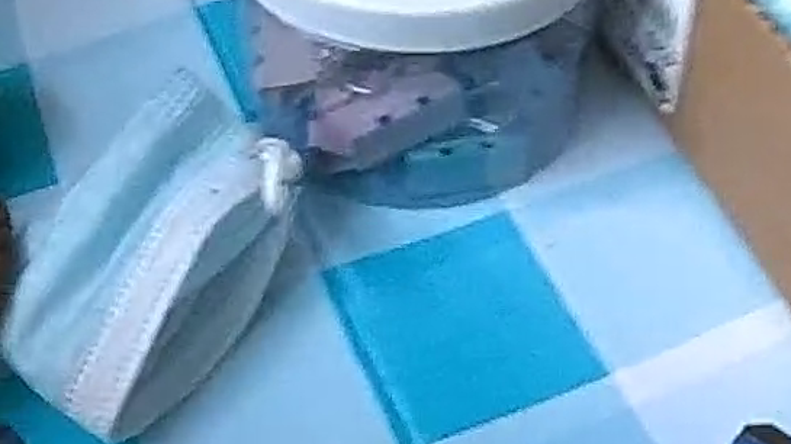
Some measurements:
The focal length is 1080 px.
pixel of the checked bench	(507, 438)
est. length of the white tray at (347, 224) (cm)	No white tray in this image
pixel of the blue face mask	(157, 270)
